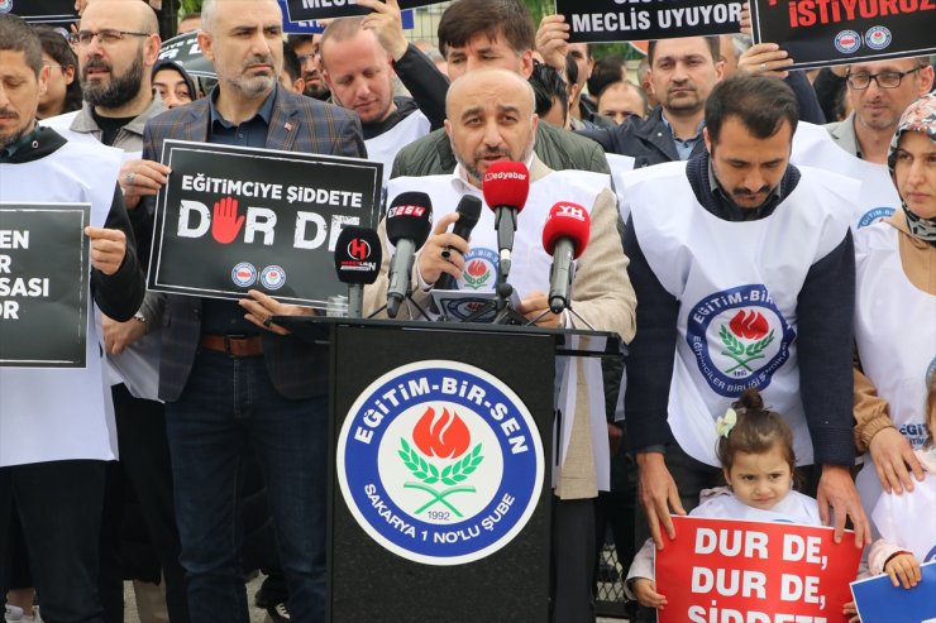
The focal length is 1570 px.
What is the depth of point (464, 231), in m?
4.496
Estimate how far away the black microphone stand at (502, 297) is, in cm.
435.5
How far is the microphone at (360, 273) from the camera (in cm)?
433.2
